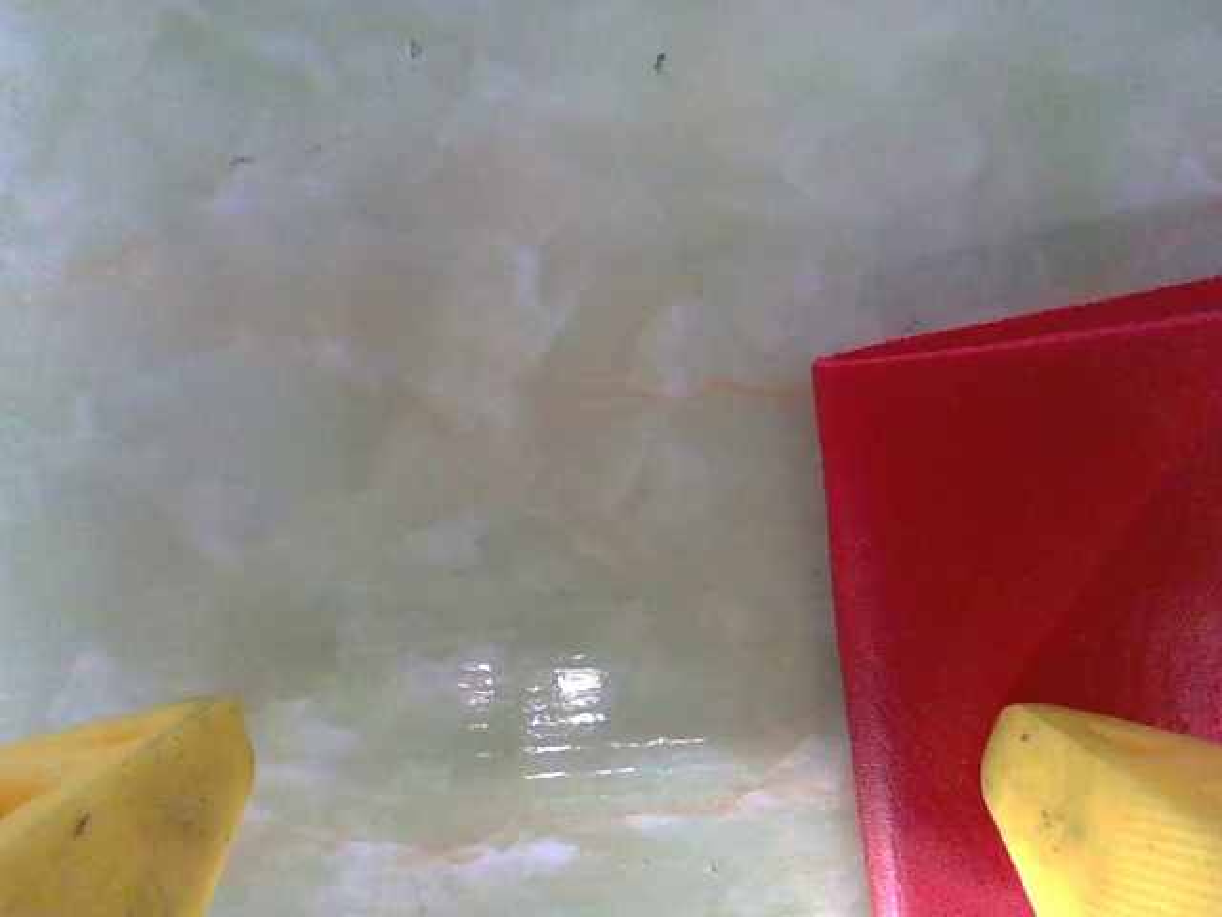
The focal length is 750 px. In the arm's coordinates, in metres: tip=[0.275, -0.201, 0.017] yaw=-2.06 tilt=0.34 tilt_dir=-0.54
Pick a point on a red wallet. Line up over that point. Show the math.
Red wallet: pixel (1024, 467)
Spot straight below the gripper: (619, 667)
Gap right in the image ≈ 0.045 m
Gap up in the image ≈ 0.031 m
Image right, in the arm's axes = (cos(yaw), sin(yaw)) = (cos(-2.06), sin(-2.06)) = (-0.470, -0.883)
Image up, in the arm's axes = (-sin(yaw), cos(yaw)) = (0.883, -0.470)
Move = gap right × image right + gap up × image up = 0.045 × (-0.470, -0.883) + 0.031 × (0.883, -0.470) = (0.006, -0.054) m
Goal = tip + move = (0.275, -0.201) + (0.006, -0.054) = (0.281, -0.255) m
Length of the move = √(0.006² + (-0.054)²) = 0.054 m
Already lined up (within 0.02 m)? 0.054 ≥ 0.02, so no
